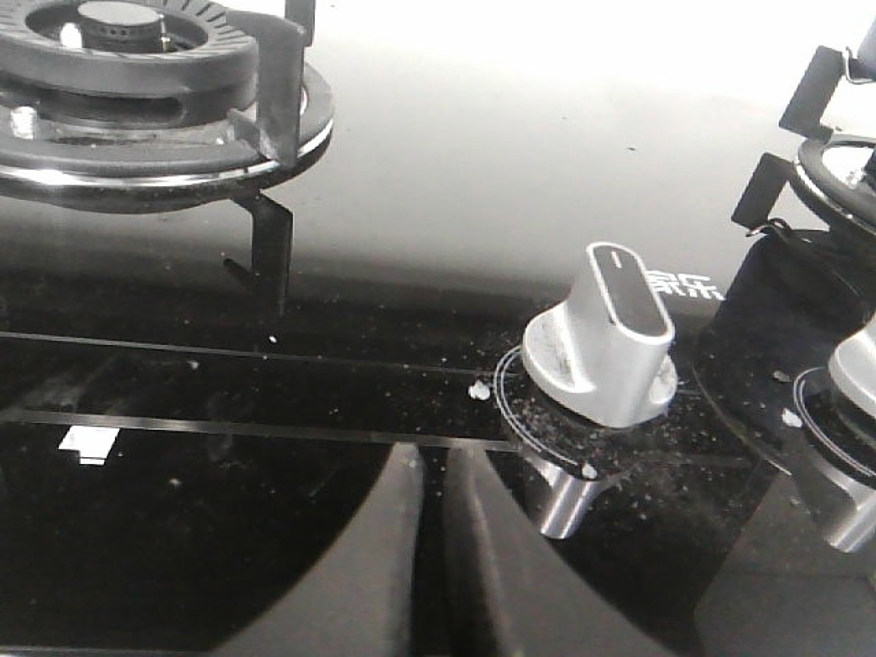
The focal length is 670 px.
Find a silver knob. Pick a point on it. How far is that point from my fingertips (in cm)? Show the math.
Where the fingertips would meet: at (436, 492), depth ≈ 11.6 cm
Silver knob: at (594, 349), depth ≈ 17.2 cm
Forward = object depth - fingertip depth = 17.2 - 11.6 = 5.6 cm
Right of the fingertips ≈ 4.0 cm
Down from the fingertips ≈ -2.1 cm
Straight-line distance = √(forward² + right² + down²) = √(5.6² + 4.0² + (-2.1)²) = 7.2 cm
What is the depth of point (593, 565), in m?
0.152
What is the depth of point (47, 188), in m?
0.234
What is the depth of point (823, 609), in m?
0.154
